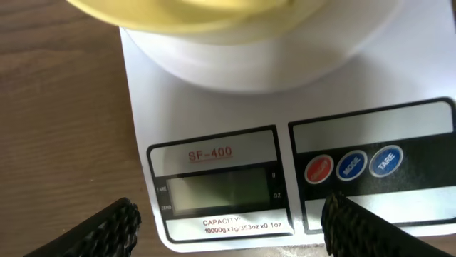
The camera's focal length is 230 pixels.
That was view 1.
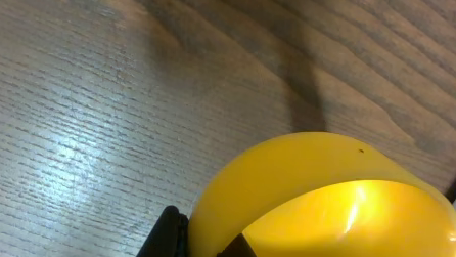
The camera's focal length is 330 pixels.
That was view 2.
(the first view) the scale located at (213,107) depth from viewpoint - 114 mm
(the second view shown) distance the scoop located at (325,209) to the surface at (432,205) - 32 mm
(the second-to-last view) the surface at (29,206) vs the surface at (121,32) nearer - The surface at (121,32)
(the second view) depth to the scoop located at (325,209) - 111 mm
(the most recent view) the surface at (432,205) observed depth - 111 mm
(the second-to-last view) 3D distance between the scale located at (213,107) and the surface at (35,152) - 141 mm
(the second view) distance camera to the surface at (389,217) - 114 mm
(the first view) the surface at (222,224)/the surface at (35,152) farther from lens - The surface at (35,152)
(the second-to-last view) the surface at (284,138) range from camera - 109 mm
